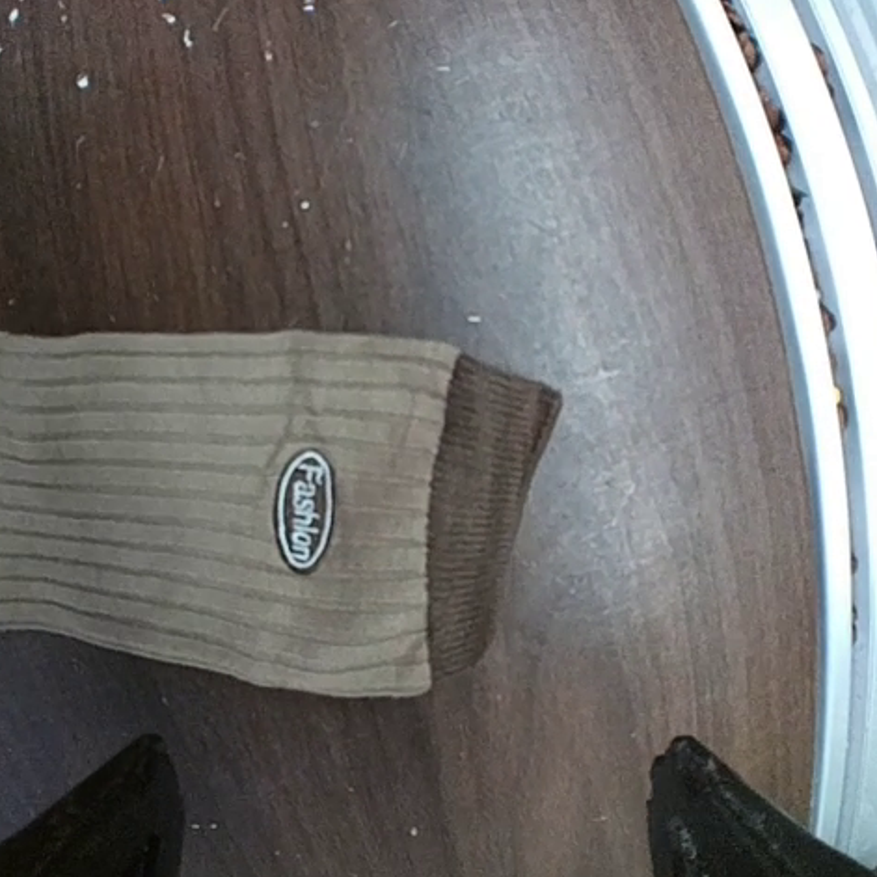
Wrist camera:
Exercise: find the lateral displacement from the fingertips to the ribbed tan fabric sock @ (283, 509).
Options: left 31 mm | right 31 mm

left 31 mm

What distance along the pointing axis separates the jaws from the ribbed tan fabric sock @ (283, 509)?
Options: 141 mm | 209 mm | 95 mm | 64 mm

64 mm

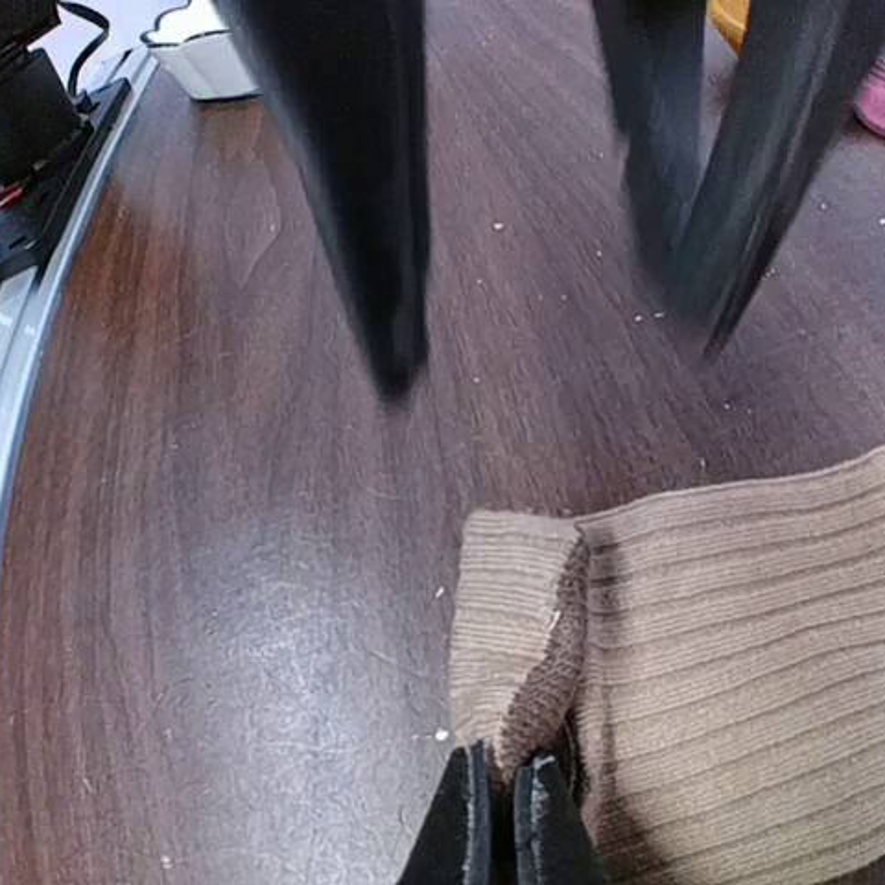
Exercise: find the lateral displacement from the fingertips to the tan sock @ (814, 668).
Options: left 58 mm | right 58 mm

right 58 mm

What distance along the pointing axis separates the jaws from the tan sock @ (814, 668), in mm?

13 mm

